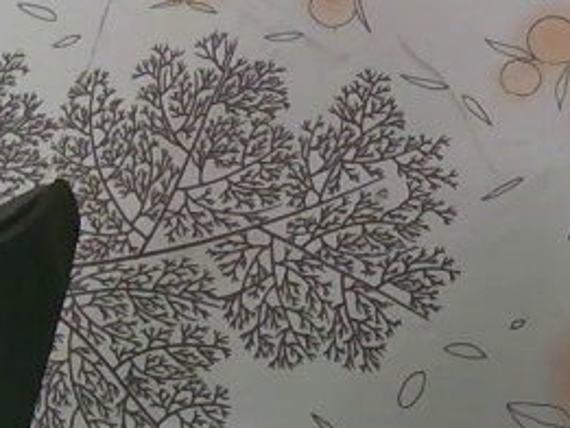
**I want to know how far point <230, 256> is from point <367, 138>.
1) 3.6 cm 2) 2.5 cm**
1

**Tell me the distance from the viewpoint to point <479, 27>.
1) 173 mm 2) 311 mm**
1

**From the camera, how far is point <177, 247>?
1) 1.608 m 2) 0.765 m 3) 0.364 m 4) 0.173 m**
4

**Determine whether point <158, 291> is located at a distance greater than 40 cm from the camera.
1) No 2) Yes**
1

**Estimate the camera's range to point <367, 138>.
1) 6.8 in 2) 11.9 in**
1

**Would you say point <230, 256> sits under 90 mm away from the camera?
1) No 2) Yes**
1

